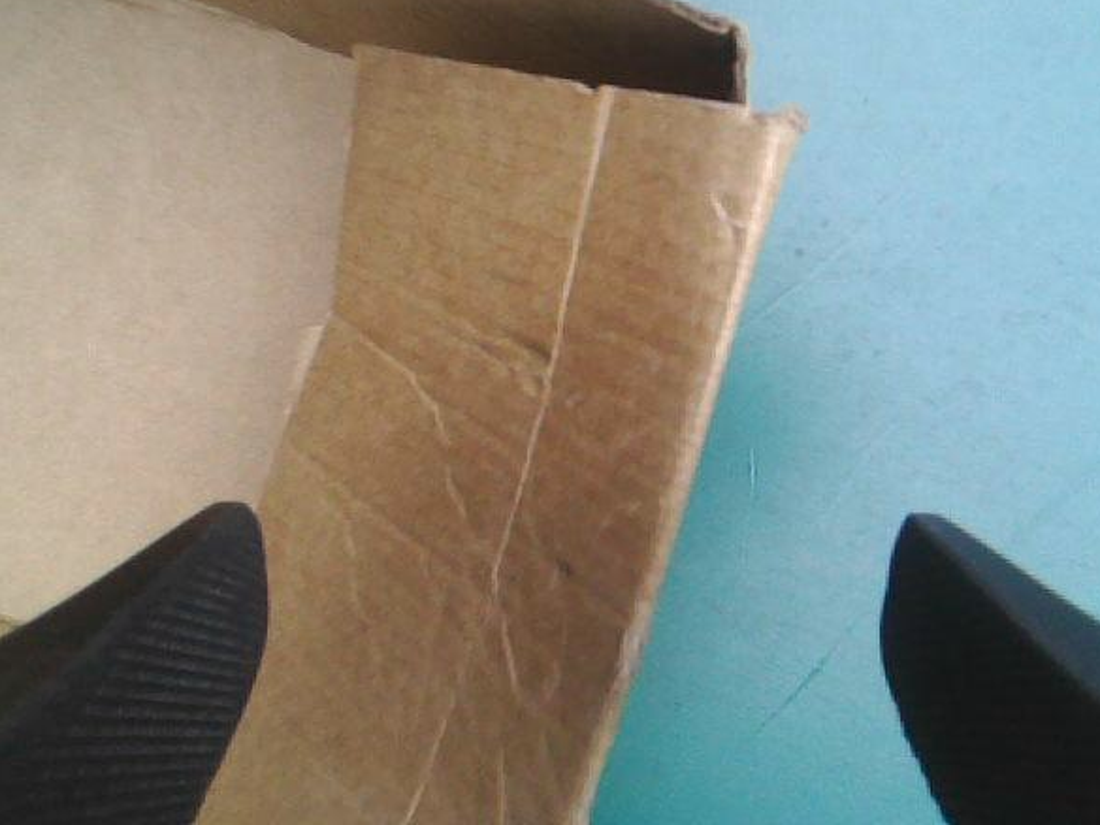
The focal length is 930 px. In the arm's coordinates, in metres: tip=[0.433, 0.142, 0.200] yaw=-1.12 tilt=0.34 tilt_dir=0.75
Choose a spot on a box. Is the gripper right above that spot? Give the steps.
Box: pixel (236, 334)
Where the gripper would land: (617, 441)
Error right in the picture ≈ -0.099 m
Error up in the picture ≈ 0.026 m
Picture right, in the arm's axes = (cos(yaw), sin(yaw)) = (cos(-1.12), sin(-1.12)) = (0.436, -0.900)
Picture up, in the arm's axes = (-sin(yaw), cos(yaw)) = (0.900, 0.436)
Move = error right × picture right + error up × picture up = -0.099 × (0.436, -0.900) + 0.026 × (0.900, 0.436) = (-0.020, 0.100) m
Target = tip + move = (0.433, 0.142) + (-0.020, 0.100) = (0.413, 0.242) m
Length of the move = √((-0.020)² + 0.100²) = 0.102 m
Lined up (within 0.02 m)? 0.102 ≥ 0.02, so no
